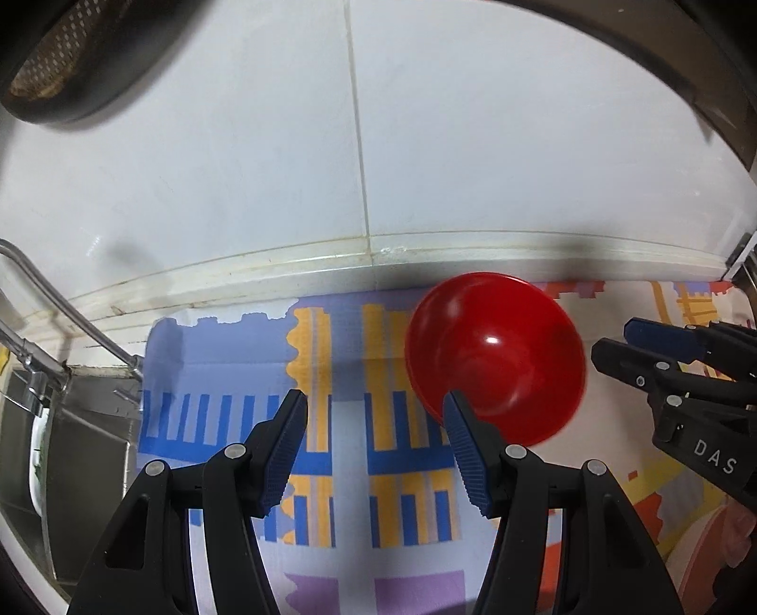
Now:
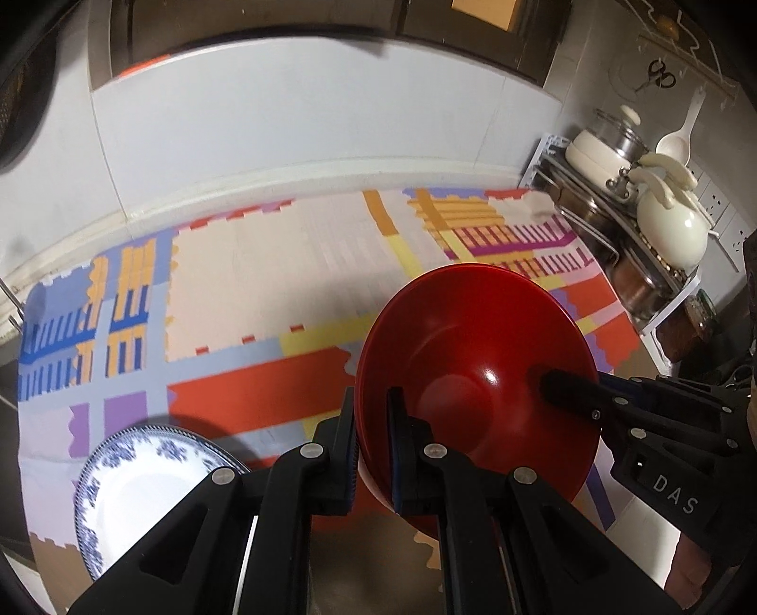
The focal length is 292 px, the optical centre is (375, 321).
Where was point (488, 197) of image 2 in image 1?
[711, 292]
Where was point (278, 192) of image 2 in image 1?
[590, 270]
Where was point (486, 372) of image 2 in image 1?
out of view
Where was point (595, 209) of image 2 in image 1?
out of view
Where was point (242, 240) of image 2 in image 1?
hidden
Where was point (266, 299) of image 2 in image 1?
[608, 438]
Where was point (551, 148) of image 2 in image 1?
[755, 246]
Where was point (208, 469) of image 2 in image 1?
out of view
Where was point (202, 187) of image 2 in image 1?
[512, 238]
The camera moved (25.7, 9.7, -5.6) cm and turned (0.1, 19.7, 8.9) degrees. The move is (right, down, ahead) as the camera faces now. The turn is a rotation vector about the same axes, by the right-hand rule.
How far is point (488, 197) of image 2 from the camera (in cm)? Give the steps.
In image 1: (711, 292)
Lens distortion: too large to triangulate
Depth by eye ≈ 48.2 cm
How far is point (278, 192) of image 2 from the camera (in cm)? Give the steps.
In image 1: (590, 270)
Lens distortion: too large to triangulate
Depth by eye ≈ 35.9 cm
